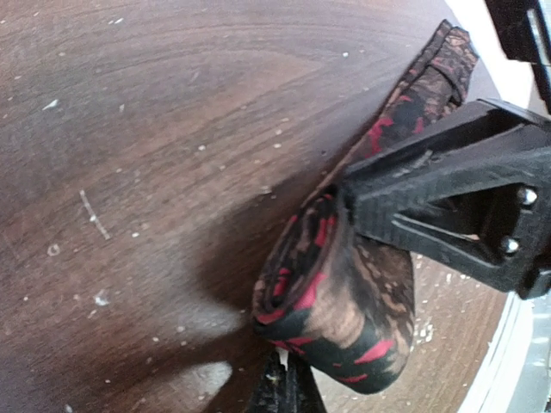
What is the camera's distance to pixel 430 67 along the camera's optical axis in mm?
205

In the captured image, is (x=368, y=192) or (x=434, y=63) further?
(x=434, y=63)

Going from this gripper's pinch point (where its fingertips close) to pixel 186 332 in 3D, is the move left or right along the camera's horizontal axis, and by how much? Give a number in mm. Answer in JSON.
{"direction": "left", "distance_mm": 33}

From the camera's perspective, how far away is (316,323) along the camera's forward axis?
7.1cm

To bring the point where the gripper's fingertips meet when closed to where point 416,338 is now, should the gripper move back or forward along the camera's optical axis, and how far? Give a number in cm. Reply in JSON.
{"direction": "forward", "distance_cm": 5.3}

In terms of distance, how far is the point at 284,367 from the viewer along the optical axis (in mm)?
82

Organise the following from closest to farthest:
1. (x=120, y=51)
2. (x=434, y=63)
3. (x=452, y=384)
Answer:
(x=120, y=51) < (x=452, y=384) < (x=434, y=63)

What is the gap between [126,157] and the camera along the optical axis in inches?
3.43

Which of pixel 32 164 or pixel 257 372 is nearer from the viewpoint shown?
pixel 32 164

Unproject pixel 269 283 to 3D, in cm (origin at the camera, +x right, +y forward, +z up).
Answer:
(-0.4, 8.6, -2.1)

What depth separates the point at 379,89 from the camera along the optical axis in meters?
0.170

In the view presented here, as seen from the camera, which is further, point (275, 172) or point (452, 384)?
point (452, 384)

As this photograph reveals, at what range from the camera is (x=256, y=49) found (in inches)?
4.90

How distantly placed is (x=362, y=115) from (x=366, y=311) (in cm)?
11.6

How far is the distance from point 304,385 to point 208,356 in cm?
3.7

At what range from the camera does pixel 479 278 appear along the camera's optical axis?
0.093m

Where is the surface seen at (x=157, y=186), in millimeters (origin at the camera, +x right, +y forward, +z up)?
(-43, 91, 10)

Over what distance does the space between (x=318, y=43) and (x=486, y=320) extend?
0.260 m

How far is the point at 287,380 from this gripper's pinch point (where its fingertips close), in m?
0.016

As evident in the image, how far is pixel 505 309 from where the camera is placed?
0.237 m

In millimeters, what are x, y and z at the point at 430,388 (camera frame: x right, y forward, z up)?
(96, 149, -113)

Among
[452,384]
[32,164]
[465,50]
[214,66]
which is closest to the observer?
[32,164]

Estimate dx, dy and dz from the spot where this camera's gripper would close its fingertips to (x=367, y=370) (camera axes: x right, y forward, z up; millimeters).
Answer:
(24, -17, 5)

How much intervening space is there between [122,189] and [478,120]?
0.140 metres

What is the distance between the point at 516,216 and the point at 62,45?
7.15 inches

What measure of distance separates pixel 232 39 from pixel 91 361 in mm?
143

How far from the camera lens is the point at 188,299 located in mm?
90
